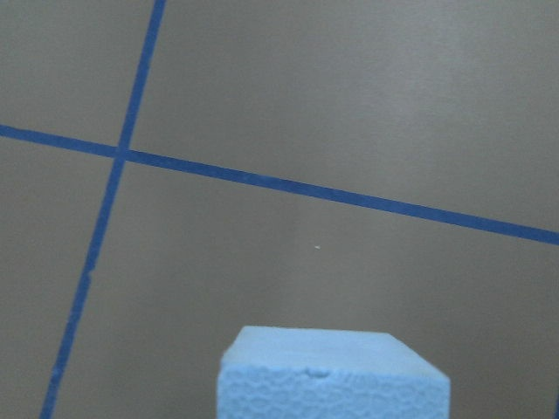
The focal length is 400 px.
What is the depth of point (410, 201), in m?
0.330
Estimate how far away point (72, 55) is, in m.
0.352
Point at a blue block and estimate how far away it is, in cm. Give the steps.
Position in the image: (280, 373)
Edge pixels: (220, 372), (440, 372)
Apparent size = 440 − 220 = 220 px
Real size ≈ 5.7 cm
Distance from the camera = focal length × real size ÷ apparent size = 400 × 5.7 ÷ 220 = 10.4 cm
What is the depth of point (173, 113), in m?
0.343
